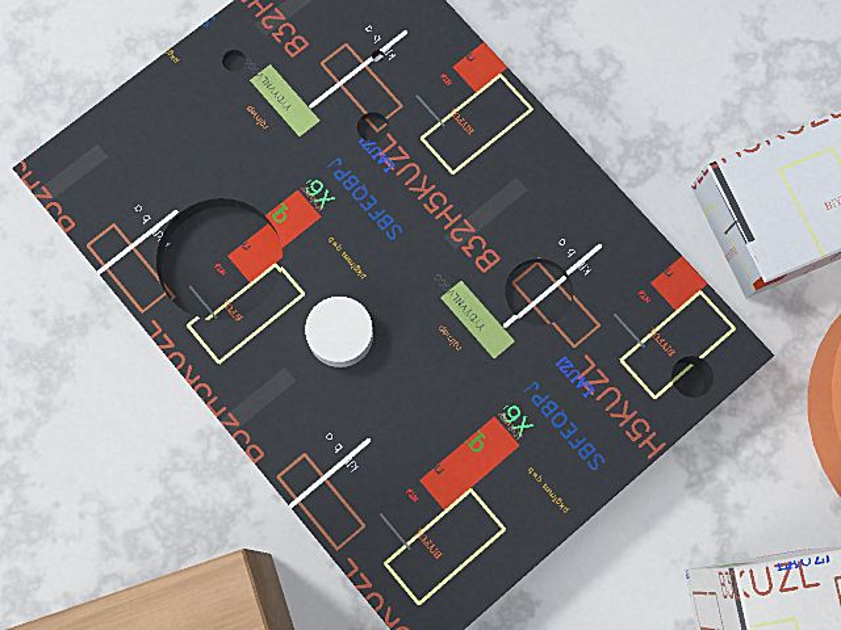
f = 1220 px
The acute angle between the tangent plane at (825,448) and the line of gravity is 0°.
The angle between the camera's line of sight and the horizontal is 78°.
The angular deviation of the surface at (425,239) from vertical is 90°.
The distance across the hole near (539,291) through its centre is 0.02 m.
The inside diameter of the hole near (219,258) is 0.04 m.
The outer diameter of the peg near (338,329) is 0.02 m.
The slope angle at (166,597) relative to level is 0°.
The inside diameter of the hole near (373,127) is 0.01 m.
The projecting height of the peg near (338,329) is 0.01 m.
